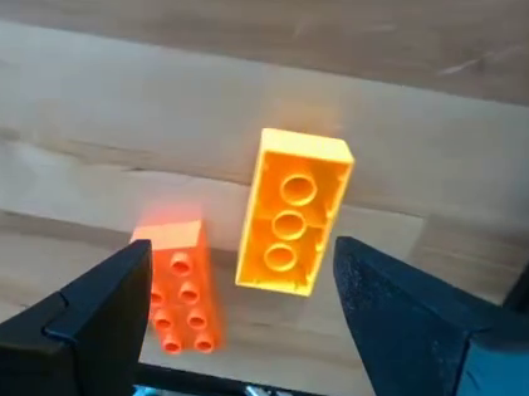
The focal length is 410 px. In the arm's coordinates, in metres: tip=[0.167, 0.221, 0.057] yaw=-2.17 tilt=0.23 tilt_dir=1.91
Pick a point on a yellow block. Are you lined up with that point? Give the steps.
Yellow block: at (292, 213)
Where the gripper would land: (255, 170)
Error right in the image ~ 0.015 m
Error up in the image ~ -0.015 m
Image right, in the arm's axes = (cos(yaw), sin(yaw)) = (cos(-2.17), sin(-2.17)) = (-0.564, -0.826)
Image up, in the arm's axes = (-sin(yaw), cos(yaw)) = (0.826, -0.564)
Move = error right * image right + error up * image up = 0.015 * (-0.564, -0.826) + (-0.015) * (0.826, -0.564) = (-0.021, -0.004) m
New position = tip + move = (0.167, 0.221) + (-0.021, -0.004) = (0.146, 0.217) m
Length of the move = sqrt((-0.021)**2 + (-0.004)**2) = 0.021 m
Lined up (within 0.02 m)? 0.021 >= 0.02, so no
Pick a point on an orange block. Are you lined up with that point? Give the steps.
Orange block: at (174, 287)
Where the gripper would land: (255, 170)
Error right in the image ~ -0.031 m
Error up in the image ~ -0.060 m
Image right, in the arm's axes = (cos(yaw), sin(yaw)) = (cos(-2.17), sin(-2.17)) = (-0.564, -0.826)
Image up, in the arm's axes = (-sin(yaw), cos(yaw)) = (0.826, -0.564)
Move = error right * image right + error up * image up = -0.031 * (-0.564, -0.826) + (-0.060) * (0.826, -0.564) = (-0.032, 0.059) m
New position = tip + move = (0.167, 0.221) + (-0.032, 0.059) = (0.135, 0.280) m
Length of the move = sqrt((-0.032)**2 + 0.059**2) = 0.067 m
Lined up (within 0.02 m)? 0.067 >= 0.02, so no
